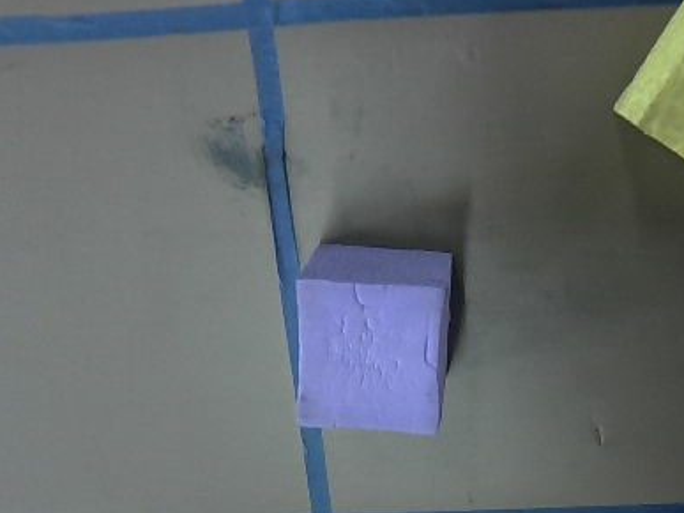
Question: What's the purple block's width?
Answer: 5.6 cm

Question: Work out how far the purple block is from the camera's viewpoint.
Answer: About 30.6 cm.

